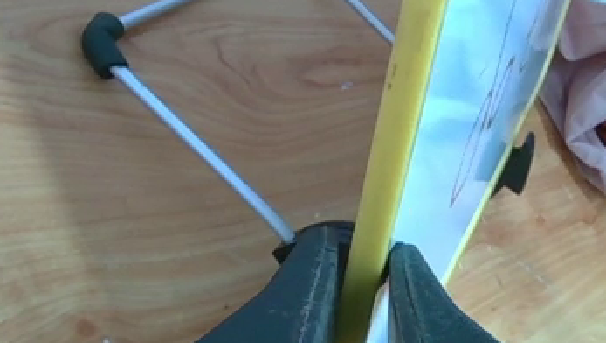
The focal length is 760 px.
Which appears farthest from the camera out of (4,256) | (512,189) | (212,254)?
(512,189)

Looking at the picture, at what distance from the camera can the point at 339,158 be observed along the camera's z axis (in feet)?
1.055

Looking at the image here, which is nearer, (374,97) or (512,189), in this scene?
(374,97)

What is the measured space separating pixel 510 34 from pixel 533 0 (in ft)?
0.083

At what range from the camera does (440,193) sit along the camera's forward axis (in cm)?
16.8

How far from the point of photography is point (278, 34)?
1.097 ft

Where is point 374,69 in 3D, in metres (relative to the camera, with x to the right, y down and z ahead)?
(0.036, -0.051, 0.373)

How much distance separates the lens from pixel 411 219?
142 millimetres

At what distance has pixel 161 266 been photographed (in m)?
0.239

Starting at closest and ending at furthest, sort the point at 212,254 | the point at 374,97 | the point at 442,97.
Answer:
the point at 442,97 < the point at 212,254 < the point at 374,97

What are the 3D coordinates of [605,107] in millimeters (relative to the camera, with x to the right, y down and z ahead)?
(189, -40, 457)

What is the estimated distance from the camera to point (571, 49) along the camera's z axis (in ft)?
1.559

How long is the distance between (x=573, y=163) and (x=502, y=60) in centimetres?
31.3

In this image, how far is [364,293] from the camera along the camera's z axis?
0.436ft

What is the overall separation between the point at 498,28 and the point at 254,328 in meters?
0.098

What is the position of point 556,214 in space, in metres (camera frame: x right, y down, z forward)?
(0.147, 0.025, 0.425)

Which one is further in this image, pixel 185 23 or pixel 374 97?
pixel 374 97

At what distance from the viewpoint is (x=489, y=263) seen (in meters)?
0.359

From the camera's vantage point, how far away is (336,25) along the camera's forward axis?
36.9cm

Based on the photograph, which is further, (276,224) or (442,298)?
(276,224)

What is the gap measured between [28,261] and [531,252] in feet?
0.861

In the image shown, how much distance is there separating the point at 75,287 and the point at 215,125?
8.8 centimetres

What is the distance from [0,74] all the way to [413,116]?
16.2cm
